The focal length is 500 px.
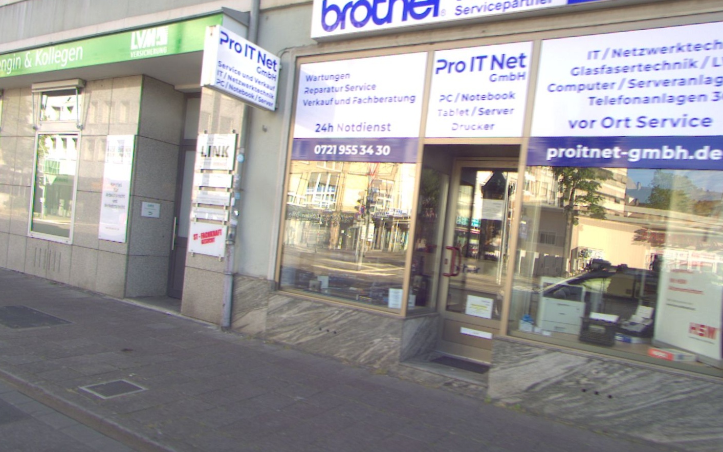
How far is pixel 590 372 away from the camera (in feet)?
13.3

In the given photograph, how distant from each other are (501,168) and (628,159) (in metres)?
1.49

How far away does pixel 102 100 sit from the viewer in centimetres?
831

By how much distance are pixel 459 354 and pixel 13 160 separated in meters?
9.00

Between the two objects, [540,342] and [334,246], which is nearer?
[540,342]

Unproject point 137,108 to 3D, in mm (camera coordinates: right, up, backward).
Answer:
(-3307, 1649, -7770)

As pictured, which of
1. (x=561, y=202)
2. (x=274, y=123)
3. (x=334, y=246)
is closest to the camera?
(x=274, y=123)

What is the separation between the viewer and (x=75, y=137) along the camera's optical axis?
388 inches

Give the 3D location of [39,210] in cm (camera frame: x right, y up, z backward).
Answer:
(-578, 25, -941)

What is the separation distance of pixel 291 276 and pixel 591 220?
12.3 metres

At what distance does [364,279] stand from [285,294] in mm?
1069

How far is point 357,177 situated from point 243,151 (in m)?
2.10

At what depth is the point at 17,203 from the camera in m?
9.63

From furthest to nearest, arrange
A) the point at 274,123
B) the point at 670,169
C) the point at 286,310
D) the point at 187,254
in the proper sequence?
the point at 187,254, the point at 274,123, the point at 286,310, the point at 670,169

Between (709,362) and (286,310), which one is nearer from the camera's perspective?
(709,362)

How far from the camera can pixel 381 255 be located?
7.45 metres

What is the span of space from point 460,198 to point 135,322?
13.9ft

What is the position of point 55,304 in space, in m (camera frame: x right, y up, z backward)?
(-4.17, -1.05, -7.02)

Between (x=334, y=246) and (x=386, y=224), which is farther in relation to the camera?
(x=386, y=224)

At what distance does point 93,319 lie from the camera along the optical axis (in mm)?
6341

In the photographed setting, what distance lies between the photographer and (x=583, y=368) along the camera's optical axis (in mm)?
4106

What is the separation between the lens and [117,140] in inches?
314

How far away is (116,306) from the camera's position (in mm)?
7240
